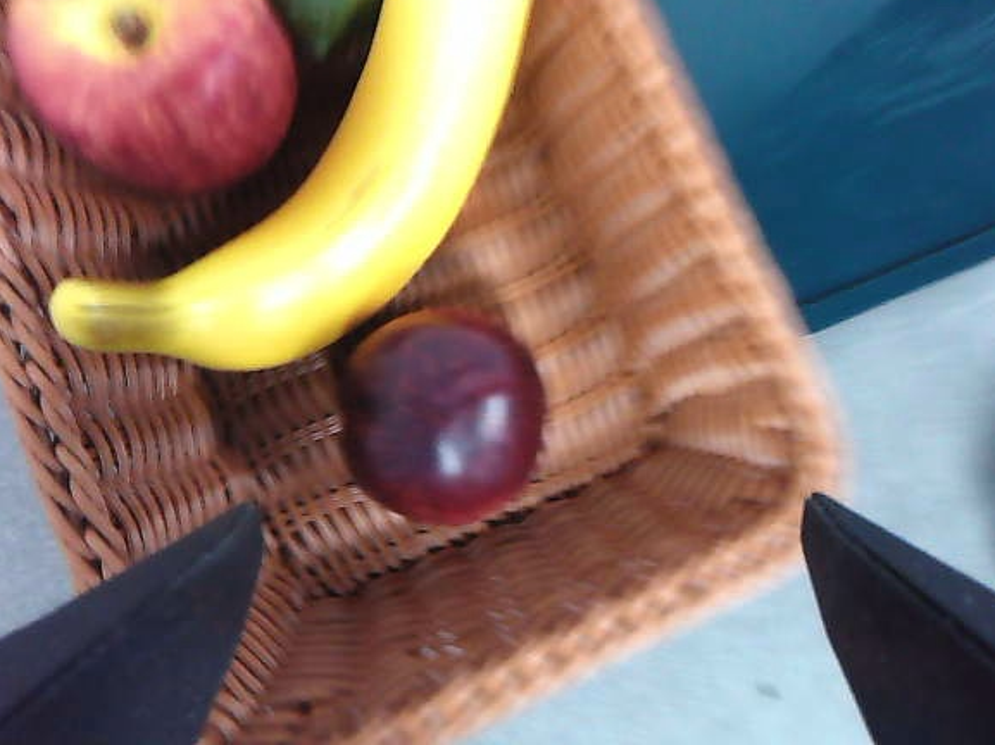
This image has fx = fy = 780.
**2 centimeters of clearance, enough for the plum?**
No.

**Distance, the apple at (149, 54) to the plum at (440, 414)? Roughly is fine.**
11 centimeters.

